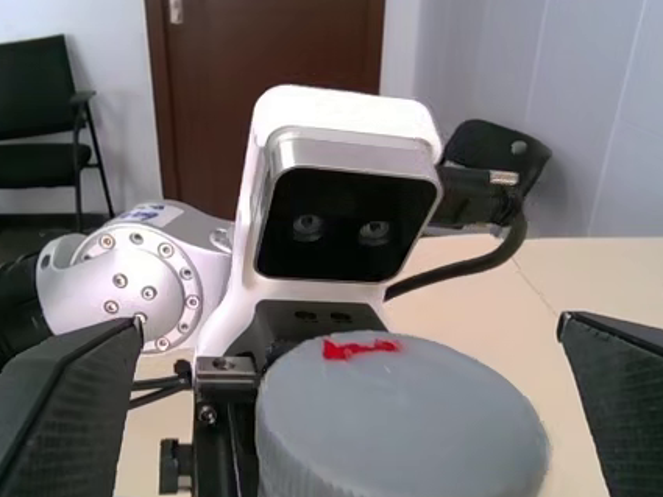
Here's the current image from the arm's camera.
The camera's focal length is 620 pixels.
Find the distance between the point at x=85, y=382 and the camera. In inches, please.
Depth: 3.0 in.

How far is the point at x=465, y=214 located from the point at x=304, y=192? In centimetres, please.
6.4 cm

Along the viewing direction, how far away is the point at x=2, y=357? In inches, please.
Estimated at 9.5 in.

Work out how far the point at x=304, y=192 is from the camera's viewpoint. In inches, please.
It's about 5.6 in away.

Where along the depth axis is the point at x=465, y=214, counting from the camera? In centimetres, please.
I'd say 18.8 cm.

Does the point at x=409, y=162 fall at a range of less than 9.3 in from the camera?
Yes

